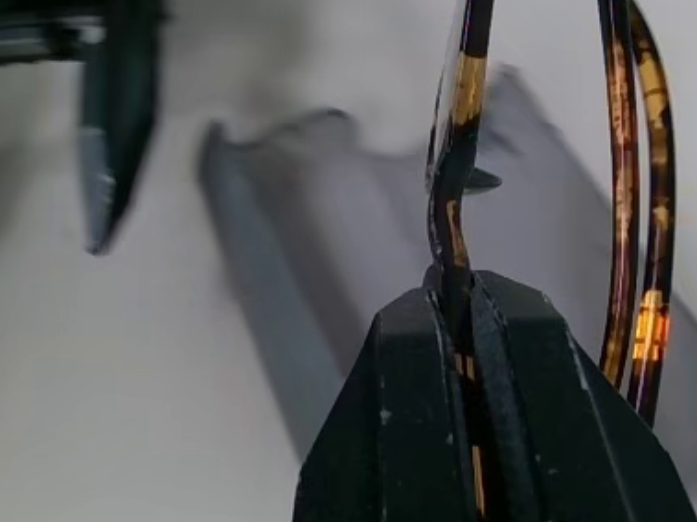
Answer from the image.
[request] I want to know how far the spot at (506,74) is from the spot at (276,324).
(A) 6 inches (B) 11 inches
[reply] (A)
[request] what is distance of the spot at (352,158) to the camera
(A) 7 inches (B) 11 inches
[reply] (B)
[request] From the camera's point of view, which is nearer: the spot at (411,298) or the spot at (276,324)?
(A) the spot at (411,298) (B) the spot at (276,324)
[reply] (A)
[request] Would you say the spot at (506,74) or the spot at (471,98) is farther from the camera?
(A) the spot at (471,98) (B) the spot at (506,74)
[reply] (B)
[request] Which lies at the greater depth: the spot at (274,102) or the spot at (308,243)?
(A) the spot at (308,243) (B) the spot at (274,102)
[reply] (B)
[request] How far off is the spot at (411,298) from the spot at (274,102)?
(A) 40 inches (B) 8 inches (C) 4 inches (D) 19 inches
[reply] (B)
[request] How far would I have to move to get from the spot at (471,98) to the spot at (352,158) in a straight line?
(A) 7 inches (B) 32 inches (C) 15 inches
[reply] (A)
